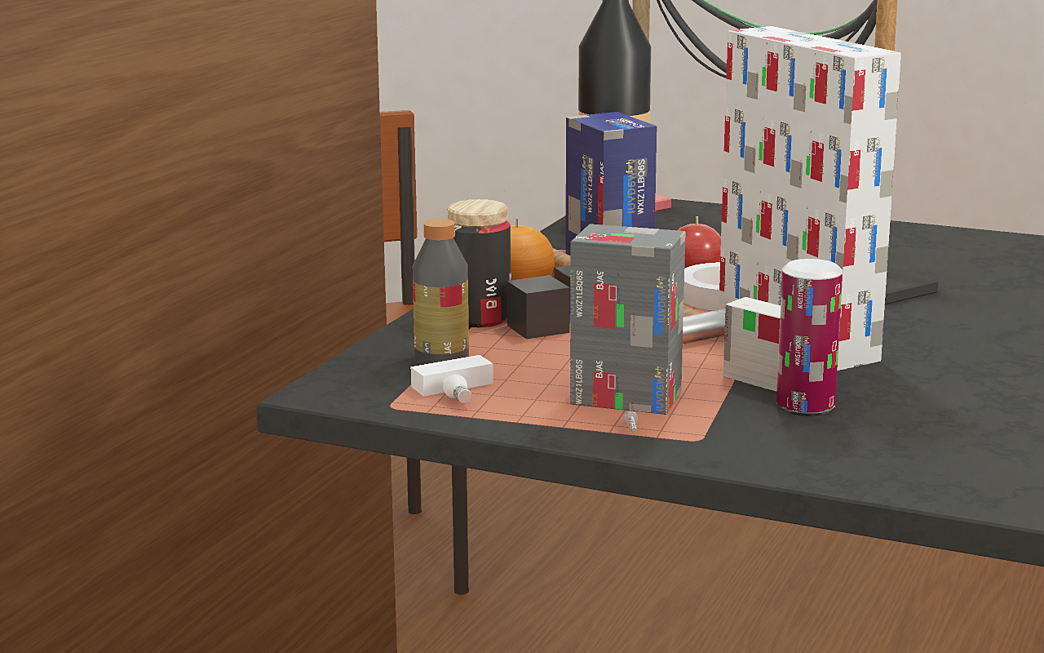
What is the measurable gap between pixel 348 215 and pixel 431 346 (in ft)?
2.60

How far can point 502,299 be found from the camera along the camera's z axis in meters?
1.76

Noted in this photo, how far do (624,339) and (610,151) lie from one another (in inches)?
17.29

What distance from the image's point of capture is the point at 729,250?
1.76 m

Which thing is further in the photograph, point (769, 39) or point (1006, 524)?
point (769, 39)

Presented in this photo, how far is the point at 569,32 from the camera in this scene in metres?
4.39

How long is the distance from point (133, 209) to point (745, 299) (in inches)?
29.07

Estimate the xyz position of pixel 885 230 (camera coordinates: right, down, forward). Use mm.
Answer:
(346, -91, 1613)

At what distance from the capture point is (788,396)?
1.52 m

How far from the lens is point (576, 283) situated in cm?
151.2

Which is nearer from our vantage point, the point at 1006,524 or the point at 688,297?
the point at 1006,524

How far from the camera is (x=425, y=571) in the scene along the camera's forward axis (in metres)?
3.30

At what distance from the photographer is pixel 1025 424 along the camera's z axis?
59.01 inches

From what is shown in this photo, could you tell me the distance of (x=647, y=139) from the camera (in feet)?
6.29

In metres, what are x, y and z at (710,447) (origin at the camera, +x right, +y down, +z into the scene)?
(0.162, 0.104, 1.452)

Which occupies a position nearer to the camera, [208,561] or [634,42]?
[634,42]

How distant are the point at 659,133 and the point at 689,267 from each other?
8.896ft
